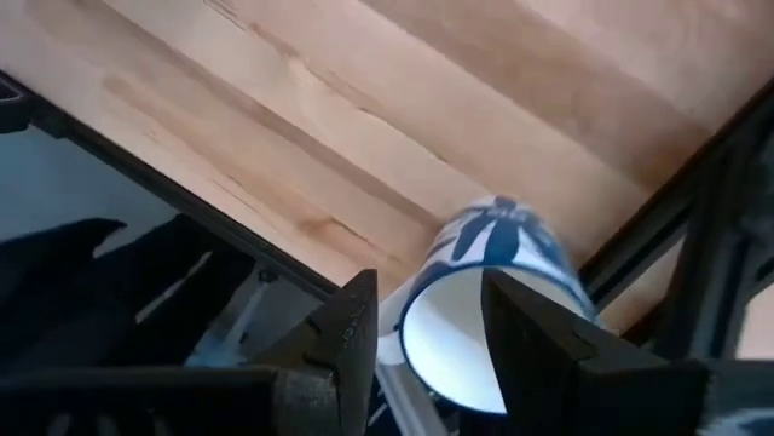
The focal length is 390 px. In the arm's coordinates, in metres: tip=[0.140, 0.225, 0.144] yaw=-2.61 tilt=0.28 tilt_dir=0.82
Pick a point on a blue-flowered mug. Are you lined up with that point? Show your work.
Blue-flowered mug: at (496, 236)
Where the gripper would land: (477, 149)
Gap right in the picture ≈ 0.017 m
Gap up in the picture ≈ -0.017 m
Picture right, in the arm's axes = (cos(yaw), sin(yaw)) = (cos(-2.61), sin(-2.61)) = (-0.862, -0.507)
Picture up, in the arm's axes = (-sin(yaw), cos(yaw)) = (0.507, -0.862)
Move = gap right × picture right + gap up × picture up = 0.017 × (-0.862, -0.507) + (-0.017) × (0.507, -0.862) = (-0.023, 0.006) m
Goal = tip + move = (0.140, 0.225) + (-0.023, 0.006) = (0.117, 0.231) m
Distance to move = √((-0.023)² + 0.006²) = 0.024 m
Lined up (within 0.02 m)? 0.024 ≥ 0.02, so no
